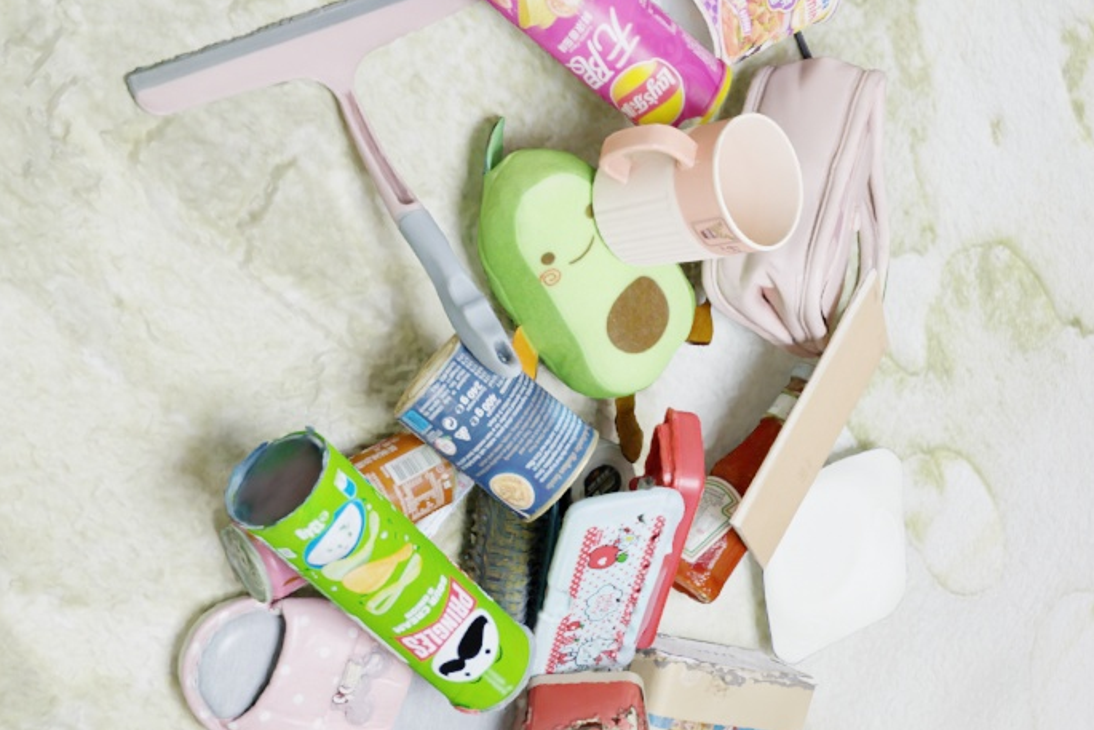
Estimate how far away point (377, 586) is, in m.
0.86
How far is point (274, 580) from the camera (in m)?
0.90
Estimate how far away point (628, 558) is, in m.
0.96
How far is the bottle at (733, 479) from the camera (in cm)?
114.3
